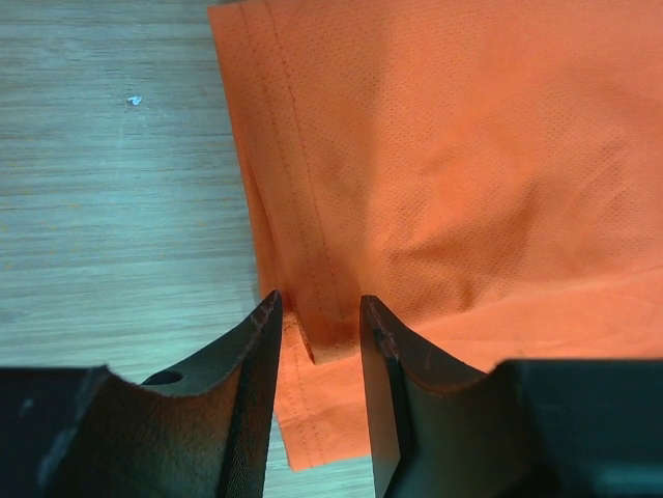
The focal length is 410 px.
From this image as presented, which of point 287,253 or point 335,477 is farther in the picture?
point 335,477

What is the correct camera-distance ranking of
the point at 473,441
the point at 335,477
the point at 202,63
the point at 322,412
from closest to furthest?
the point at 473,441, the point at 202,63, the point at 322,412, the point at 335,477

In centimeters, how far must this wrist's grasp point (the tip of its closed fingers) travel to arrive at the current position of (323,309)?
0.8

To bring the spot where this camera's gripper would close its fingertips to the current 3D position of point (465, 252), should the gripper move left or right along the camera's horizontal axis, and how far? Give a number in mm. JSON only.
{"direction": "right", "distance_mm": 56}

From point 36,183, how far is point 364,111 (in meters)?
0.106

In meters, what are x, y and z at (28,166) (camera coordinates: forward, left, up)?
(0.123, 0.093, 0.026)

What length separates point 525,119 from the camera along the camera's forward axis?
14.1 cm

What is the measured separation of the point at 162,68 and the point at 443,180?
0.320 ft

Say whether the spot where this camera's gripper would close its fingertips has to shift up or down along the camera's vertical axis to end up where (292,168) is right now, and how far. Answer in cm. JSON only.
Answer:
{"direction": "up", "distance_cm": 4.5}

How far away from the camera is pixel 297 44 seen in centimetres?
11.7

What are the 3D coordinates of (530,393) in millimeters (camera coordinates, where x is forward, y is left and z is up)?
(33, -16, -12)

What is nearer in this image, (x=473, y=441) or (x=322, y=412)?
(x=473, y=441)

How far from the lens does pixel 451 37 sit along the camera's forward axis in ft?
0.400

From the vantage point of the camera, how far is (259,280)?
0.506 ft

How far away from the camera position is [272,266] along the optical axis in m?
0.150

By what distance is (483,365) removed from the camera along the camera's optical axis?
0.192m

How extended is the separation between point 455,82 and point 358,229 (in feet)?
0.191

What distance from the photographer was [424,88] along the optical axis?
129mm

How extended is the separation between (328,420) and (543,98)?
0.535 feet

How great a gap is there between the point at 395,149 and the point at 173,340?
0.117 meters

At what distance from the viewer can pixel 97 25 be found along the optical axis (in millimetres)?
108

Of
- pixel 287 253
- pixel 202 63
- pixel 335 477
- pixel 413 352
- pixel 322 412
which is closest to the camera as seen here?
pixel 413 352

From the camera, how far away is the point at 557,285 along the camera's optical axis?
17.0 centimetres

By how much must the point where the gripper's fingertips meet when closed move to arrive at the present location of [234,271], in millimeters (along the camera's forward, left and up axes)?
(6, 34, 11)

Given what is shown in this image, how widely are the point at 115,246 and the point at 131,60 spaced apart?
6.2cm

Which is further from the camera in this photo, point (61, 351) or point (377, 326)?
point (61, 351)

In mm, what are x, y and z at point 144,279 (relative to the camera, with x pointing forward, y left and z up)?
(151, 70, -11)
